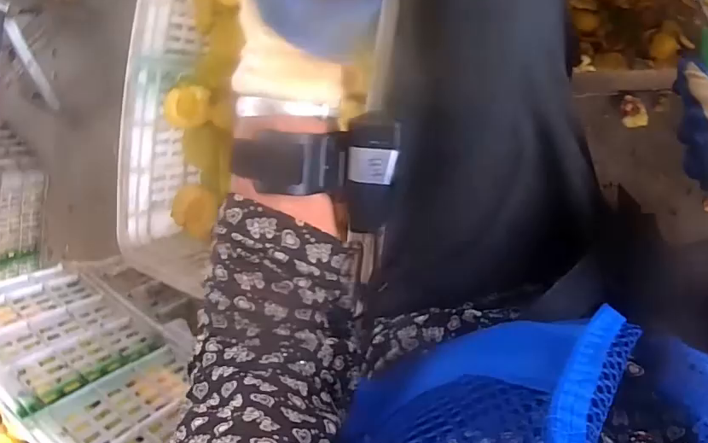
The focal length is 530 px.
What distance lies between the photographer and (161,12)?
0.62 metres

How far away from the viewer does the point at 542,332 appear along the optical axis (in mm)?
255

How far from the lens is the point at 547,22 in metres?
0.29

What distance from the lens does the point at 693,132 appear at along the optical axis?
0.965 feet

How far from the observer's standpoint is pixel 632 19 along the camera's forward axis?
0.51 m

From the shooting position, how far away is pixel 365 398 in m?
0.31

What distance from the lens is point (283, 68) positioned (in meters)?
0.28

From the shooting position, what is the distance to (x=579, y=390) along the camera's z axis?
0.20 metres
